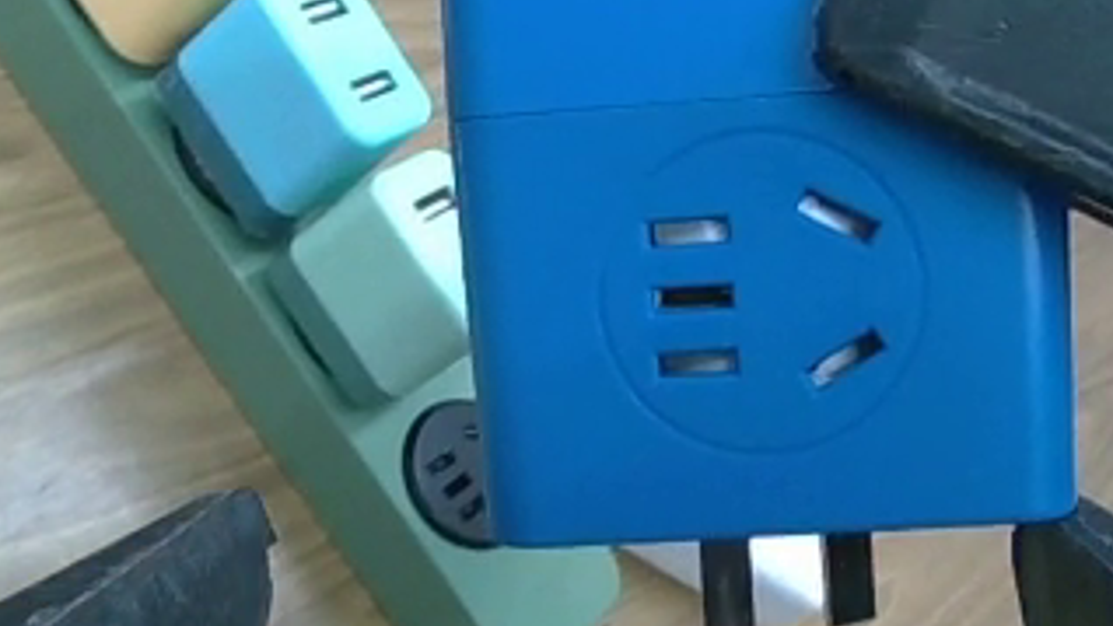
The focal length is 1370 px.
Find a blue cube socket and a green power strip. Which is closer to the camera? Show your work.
Blue cube socket: at (768, 313), depth ≈ 13.0 cm
Green power strip: at (488, 620), depth ≈ 31.3 cm
Depths: 13.0 < 31.3
Answer: blue cube socket
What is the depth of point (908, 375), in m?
0.130
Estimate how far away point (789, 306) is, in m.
0.130
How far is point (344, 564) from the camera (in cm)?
32.4
